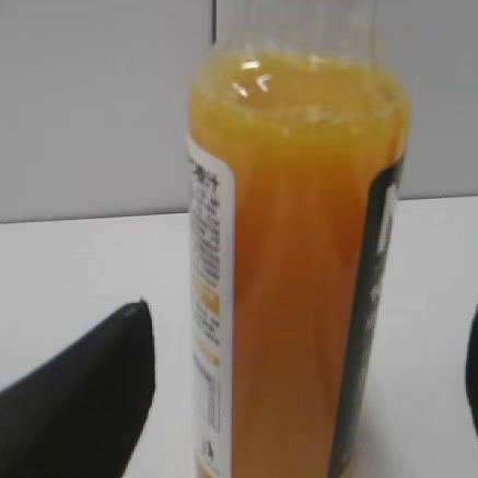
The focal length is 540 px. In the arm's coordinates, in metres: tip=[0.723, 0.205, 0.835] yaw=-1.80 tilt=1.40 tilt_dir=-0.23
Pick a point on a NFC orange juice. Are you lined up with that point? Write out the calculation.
NFC orange juice: pixel (295, 281)
Spot straight below the gripper: (303, 432)
Gap right in the image ≈ -0.004 m
Gap up in the image ≈ 0.006 m
Image right, in the arm's axes = (cos(yaw), sin(yaw)) = (cos(-1.80), sin(-1.80)) = (-0.227, -0.974)
Image up, in the arm's axes = (-sin(yaw), cos(yaw)) = (0.974, -0.227)
Move = gap right × image right + gap up × image up = -0.004 × (-0.227, -0.974) + 0.006 × (0.974, -0.227) = (0.007, 0.003) m
Target = tip + move = (0.723, 0.205) + (0.007, 0.003) = (0.730, 0.208) m
Length of the move = √(0.007² + 0.003²) = 0.008 m
Lined up (within 0.02 m)? 0.008 < 0.02, so yes
